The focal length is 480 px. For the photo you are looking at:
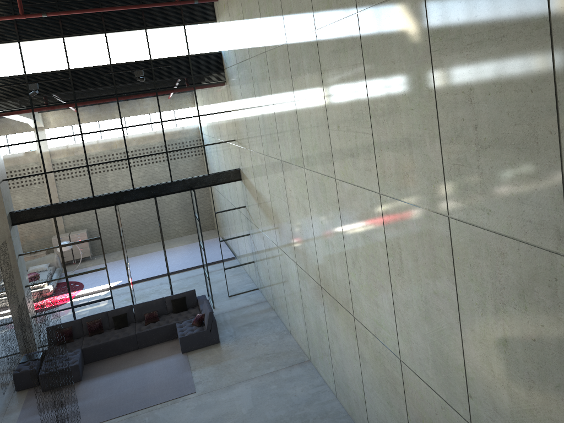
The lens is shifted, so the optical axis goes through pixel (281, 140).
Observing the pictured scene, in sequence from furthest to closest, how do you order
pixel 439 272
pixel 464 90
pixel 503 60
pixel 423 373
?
pixel 423 373, pixel 439 272, pixel 464 90, pixel 503 60

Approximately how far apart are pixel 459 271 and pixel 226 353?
8314 millimetres

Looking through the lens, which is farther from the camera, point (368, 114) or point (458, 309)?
point (368, 114)

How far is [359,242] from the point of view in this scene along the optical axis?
7.05 m

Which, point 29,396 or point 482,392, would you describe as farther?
point 29,396

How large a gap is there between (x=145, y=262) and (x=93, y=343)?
6895 mm

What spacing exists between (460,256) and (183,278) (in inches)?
539

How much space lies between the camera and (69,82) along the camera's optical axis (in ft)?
42.9

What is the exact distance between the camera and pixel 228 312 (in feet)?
45.2

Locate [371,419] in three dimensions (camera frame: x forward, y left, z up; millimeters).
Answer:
(7813, -1447, -4503)

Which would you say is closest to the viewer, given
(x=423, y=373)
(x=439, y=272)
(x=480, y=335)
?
(x=480, y=335)

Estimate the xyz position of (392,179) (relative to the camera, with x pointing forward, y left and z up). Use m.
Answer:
(5.81, -1.33, -0.47)

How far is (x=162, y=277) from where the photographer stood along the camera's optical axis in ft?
56.6

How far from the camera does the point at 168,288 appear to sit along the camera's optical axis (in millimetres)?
16124

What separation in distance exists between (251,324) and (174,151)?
525 centimetres

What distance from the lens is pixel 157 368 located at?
11323mm

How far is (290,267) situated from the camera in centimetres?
1097

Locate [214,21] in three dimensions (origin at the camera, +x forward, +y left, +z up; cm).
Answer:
(1412, 197, 350)

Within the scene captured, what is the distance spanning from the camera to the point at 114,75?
13.4m

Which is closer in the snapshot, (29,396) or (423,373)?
(423,373)

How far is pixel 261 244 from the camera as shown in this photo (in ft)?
44.2

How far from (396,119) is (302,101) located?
3.04 meters

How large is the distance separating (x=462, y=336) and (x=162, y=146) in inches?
416
